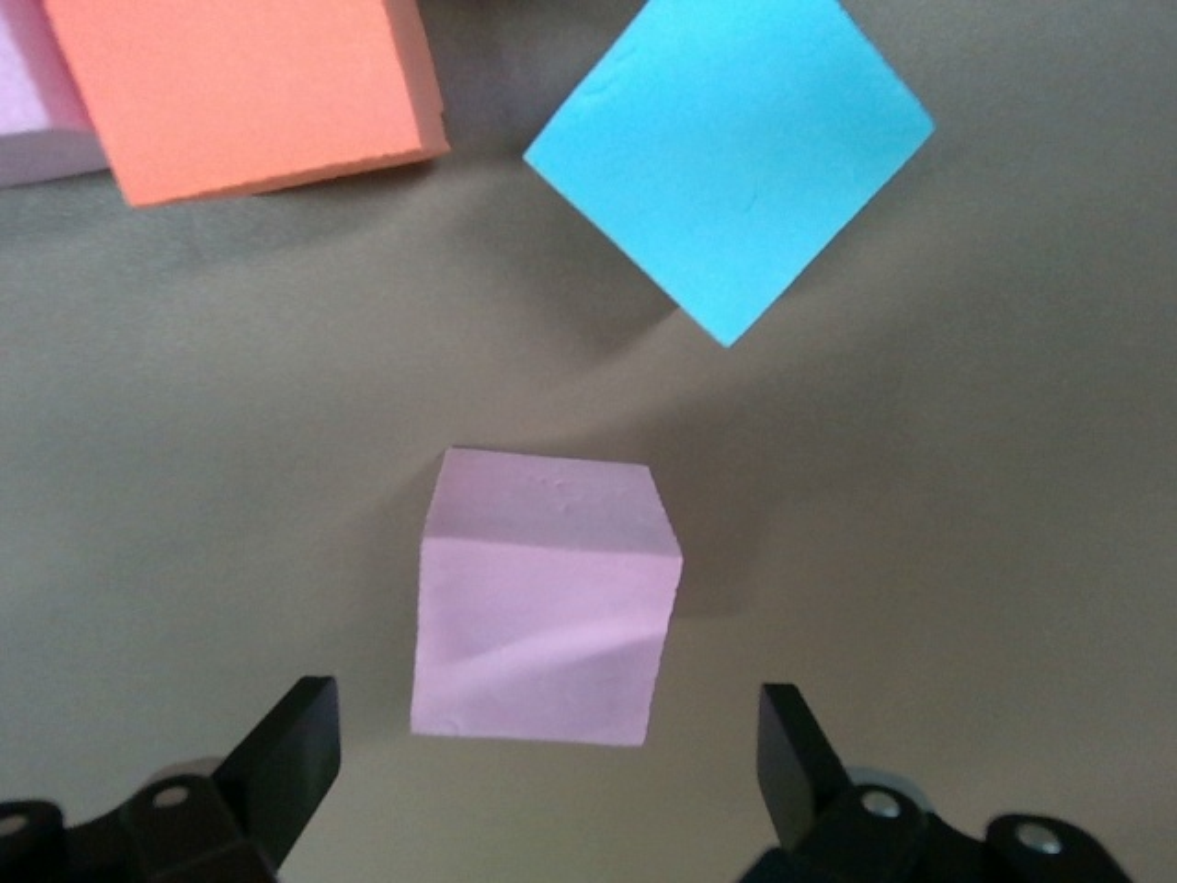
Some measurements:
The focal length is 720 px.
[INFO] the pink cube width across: 6 centimetres
